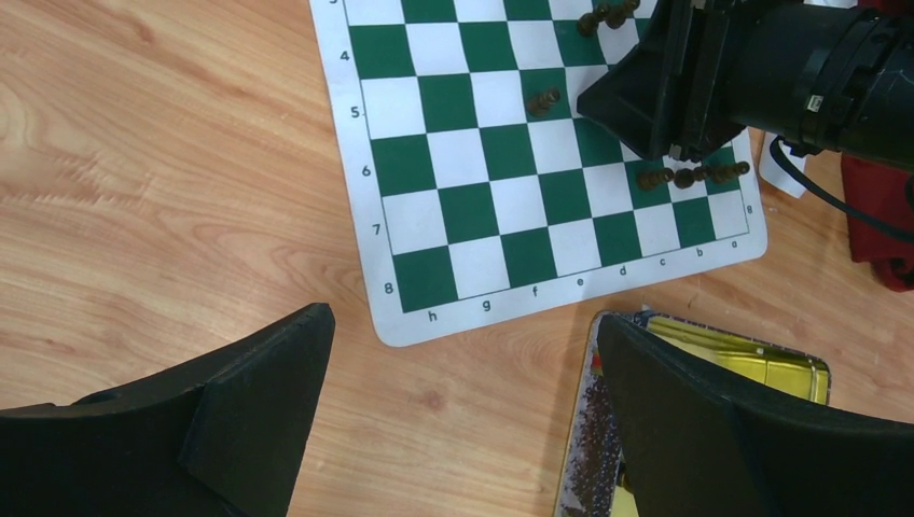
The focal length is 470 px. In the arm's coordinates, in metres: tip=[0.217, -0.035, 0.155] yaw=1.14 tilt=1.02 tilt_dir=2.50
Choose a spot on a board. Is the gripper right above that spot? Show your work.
Board: pixel (512, 228)
Going straight down, the gripper lands at: (391, 317)
Error right in the picture ≈ 0.081 m
Error up in the picture ≈ 0.061 m
Picture right, in the arm's axes = (cos(yaw), sin(yaw)) = (cos(1.14), sin(1.14)) = (0.418, 0.909)
Picture up, in the arm's axes = (-sin(yaw), cos(yaw)) = (-0.909, 0.418)
Move = error right × picture right + error up × picture up = 0.081 × (0.418, 0.909) + 0.061 × (-0.909, 0.418) = (-0.022, 0.099) m
New position = tip + move = (0.217, -0.035) + (-0.022, 0.099) = (0.195, 0.064) m
Distance to move = √((-0.022)² + 0.099²) = 0.101 m
Lined up (within 0.02 m)? 0.101 ≥ 0.02, so no
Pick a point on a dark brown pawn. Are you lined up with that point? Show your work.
Dark brown pawn: pixel (543, 99)
Going straight down, the gripper lands at: (391, 317)
Error right in the picture ≈ 0.092 m
Error up in the picture ≈ 0.145 m
Picture right, in the arm's axes = (cos(yaw), sin(yaw)) = (cos(1.14), sin(1.14)) = (0.418, 0.909)
Picture up, in the arm's axes = (-sin(yaw), cos(yaw)) = (-0.909, 0.418)
Move = error right × picture right + error up × picture up = 0.092 × (0.418, 0.909) + 0.145 × (-0.909, 0.418) = (-0.093, 0.144) m
New position = tip + move = (0.217, -0.035) + (-0.093, 0.144) = (0.124, 0.109) m
Distance to move = √((-0.093)² + 0.144²) = 0.171 m
Lined up (within 0.02 m)? 0.171 ≥ 0.02, so no
